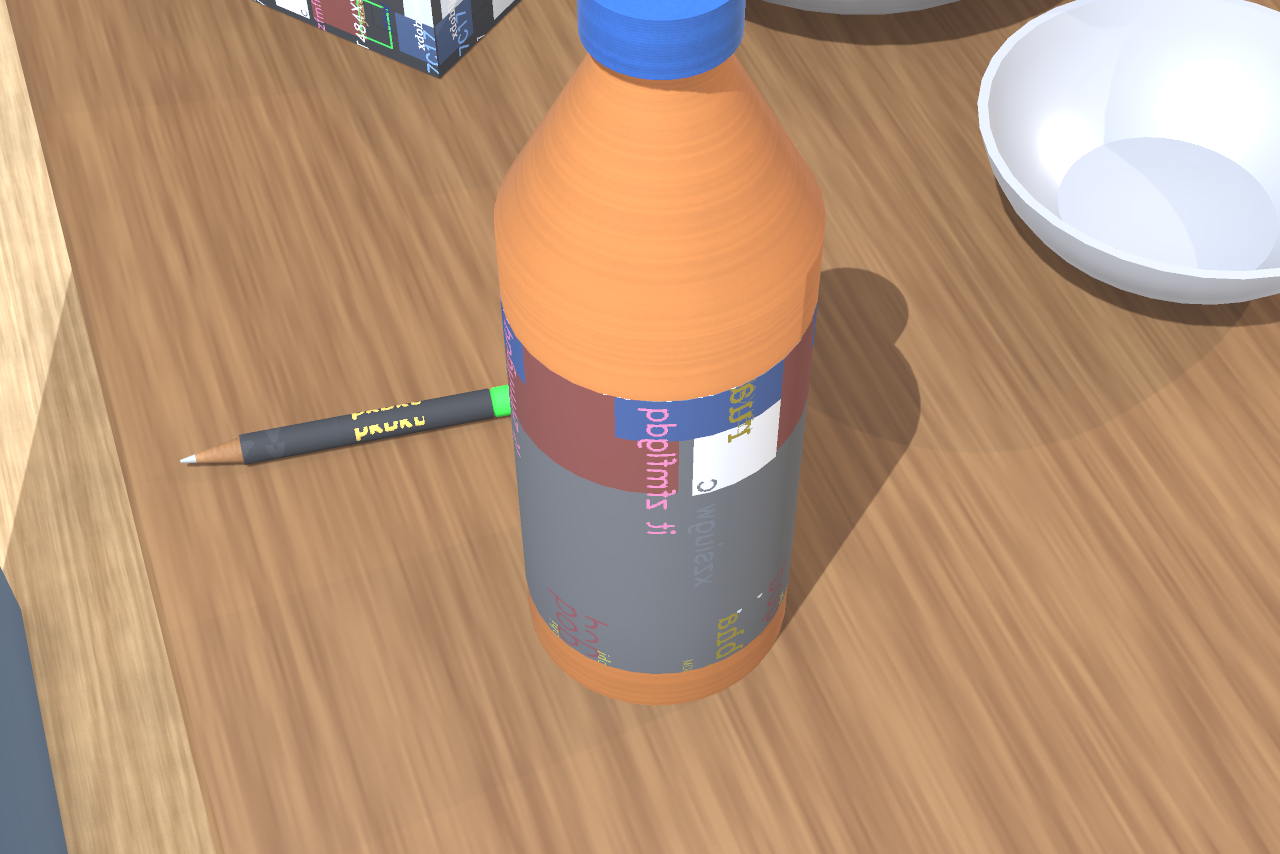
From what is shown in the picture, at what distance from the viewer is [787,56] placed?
1.988 ft

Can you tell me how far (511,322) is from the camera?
0.372 metres

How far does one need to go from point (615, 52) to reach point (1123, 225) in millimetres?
275

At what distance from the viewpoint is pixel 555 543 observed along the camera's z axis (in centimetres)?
41.5

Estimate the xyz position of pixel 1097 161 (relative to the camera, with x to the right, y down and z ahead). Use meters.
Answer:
(0.142, -0.082, 0.568)

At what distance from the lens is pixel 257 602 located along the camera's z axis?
0.471 m

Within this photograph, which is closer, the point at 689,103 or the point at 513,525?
the point at 689,103

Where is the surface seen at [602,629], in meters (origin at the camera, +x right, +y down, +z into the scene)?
(-0.009, 0.047, 0.430)

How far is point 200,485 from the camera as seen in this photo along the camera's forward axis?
19.49 inches

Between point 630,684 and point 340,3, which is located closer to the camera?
point 630,684

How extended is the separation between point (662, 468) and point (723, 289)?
4.9cm

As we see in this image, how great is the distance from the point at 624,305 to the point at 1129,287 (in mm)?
216

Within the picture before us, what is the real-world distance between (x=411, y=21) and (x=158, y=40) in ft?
0.301

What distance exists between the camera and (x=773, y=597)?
17.39 inches

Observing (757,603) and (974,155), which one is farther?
(974,155)

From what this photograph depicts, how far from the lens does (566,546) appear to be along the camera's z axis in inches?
16.21

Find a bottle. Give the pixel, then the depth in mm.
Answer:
[658, 353], 350 mm

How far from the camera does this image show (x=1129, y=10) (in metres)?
0.566
